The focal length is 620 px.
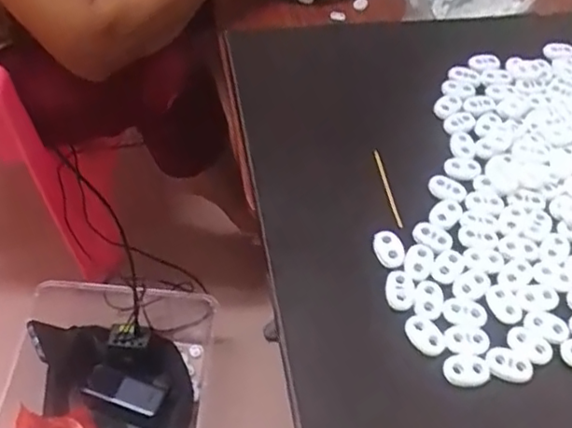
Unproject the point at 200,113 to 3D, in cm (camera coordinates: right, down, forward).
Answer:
(-12.4, -14.5, 88.2)

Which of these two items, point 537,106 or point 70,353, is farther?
point 70,353

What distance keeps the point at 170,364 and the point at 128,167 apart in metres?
0.34

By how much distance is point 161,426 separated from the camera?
3.321ft

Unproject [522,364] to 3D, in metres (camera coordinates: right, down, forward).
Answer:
(0.119, 0.076, 0.316)

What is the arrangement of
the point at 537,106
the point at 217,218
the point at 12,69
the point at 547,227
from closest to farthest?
the point at 547,227, the point at 537,106, the point at 12,69, the point at 217,218

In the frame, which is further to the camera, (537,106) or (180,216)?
(180,216)

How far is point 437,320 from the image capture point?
32.7 cm

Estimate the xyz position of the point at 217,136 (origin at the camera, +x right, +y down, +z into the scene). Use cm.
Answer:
(-10.5, -12.0, 94.5)

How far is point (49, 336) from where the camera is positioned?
3.434 ft

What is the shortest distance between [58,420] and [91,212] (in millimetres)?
352

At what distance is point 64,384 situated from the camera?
3.304 feet

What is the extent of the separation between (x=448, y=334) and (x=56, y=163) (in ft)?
2.65

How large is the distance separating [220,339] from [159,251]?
243 mm

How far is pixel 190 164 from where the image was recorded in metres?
0.98

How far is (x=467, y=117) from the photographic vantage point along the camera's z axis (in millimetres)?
418

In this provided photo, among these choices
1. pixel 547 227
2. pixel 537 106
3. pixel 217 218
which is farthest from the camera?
pixel 217 218

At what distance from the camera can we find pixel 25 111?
2.830 ft

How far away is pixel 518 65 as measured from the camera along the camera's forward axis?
1.459 ft

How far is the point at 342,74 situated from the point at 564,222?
187 mm

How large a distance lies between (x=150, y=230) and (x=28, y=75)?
406 millimetres

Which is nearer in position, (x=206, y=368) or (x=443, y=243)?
(x=443, y=243)

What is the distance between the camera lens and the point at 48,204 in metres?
1.09
